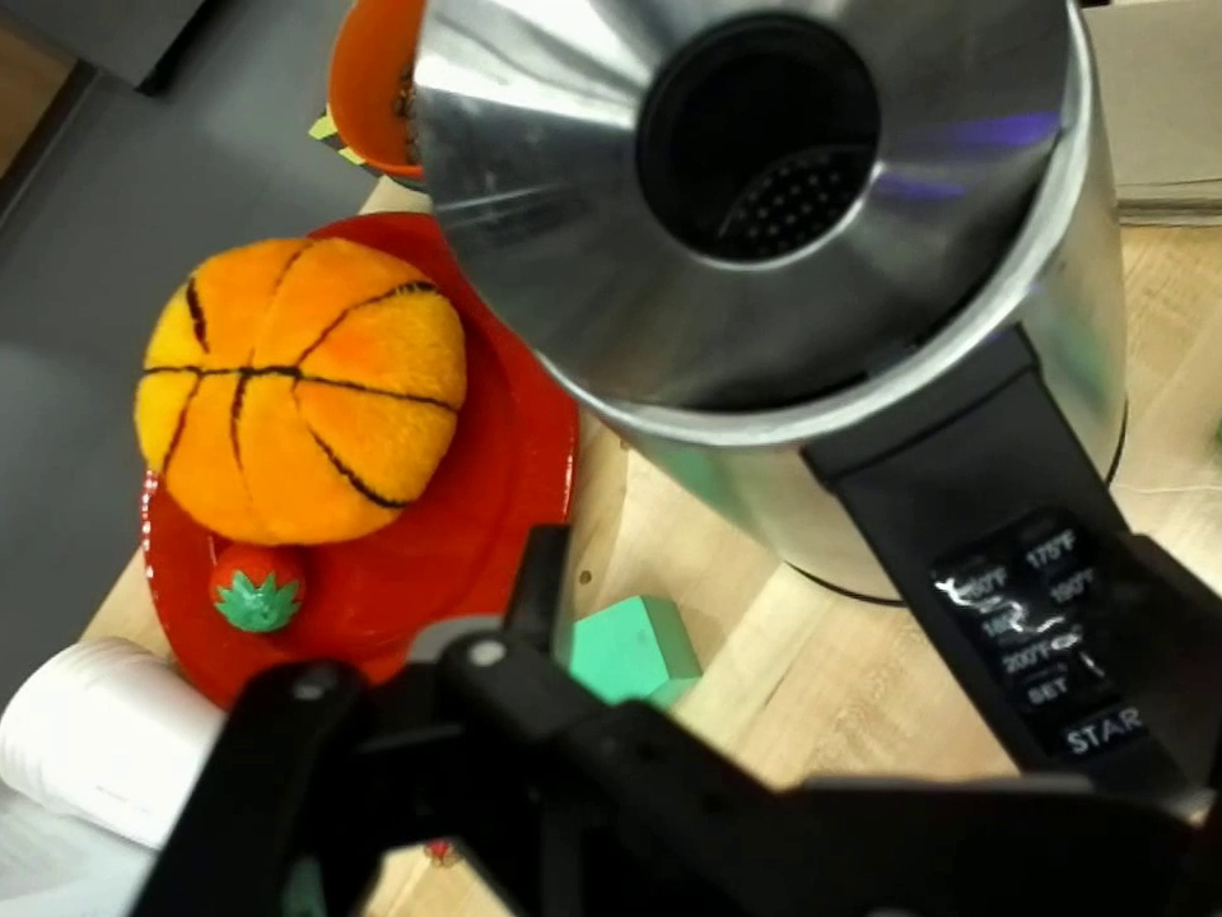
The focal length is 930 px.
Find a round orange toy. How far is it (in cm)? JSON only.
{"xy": [299, 390], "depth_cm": 37.2}
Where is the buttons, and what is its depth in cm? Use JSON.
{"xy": [1025, 629], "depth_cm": 15.5}
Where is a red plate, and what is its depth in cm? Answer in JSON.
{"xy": [503, 464], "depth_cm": 42.7}
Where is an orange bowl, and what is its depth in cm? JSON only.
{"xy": [365, 75], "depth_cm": 45.0}
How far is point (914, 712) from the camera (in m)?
0.349
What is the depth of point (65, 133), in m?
2.231
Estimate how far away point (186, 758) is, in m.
0.417
